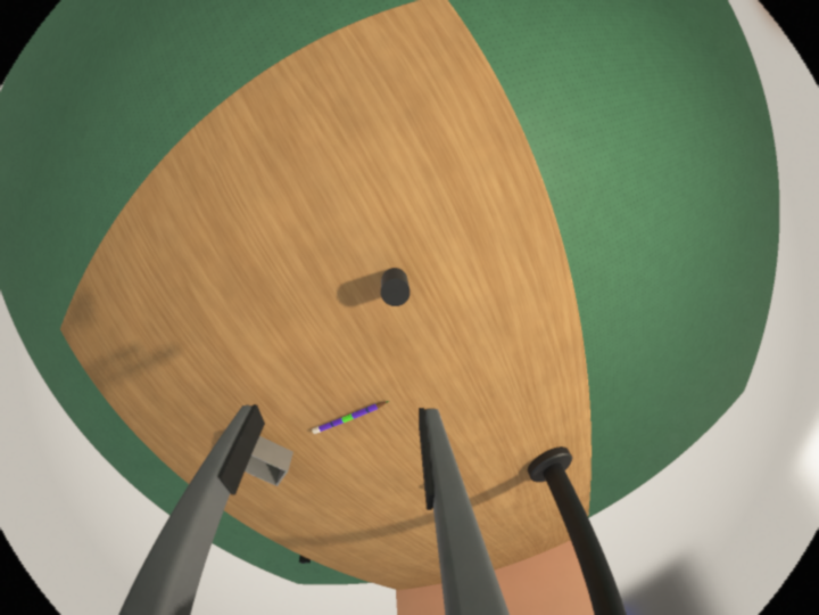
the tray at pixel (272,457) lateral offset from jaws (millimeters; positive means right): -169
sideways offset of the cylinder from fingertips (millimeters; count right as positive): 24
the cylinder along-axis offset from the jaw tips (millimeters): 163
